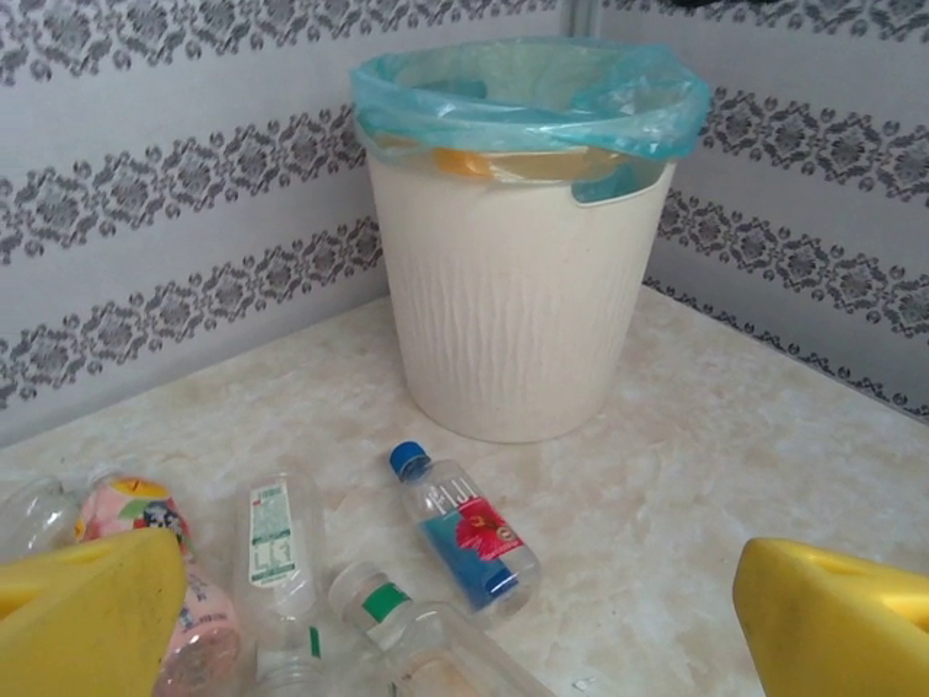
object width the bottle at (491, 565):
5.5 cm
lens-to-bottle at (491, 565) distance:
38.1 cm
max dimension of the bottle at (491, 565):
16.0 cm
